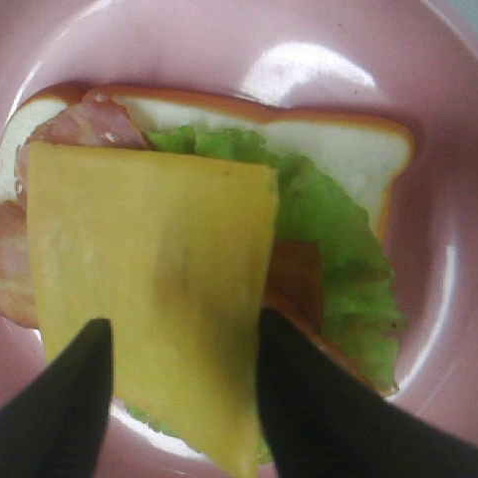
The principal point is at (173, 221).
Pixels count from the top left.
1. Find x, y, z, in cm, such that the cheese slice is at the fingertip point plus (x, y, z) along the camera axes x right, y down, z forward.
(-0.6, -2.6, 1.5)
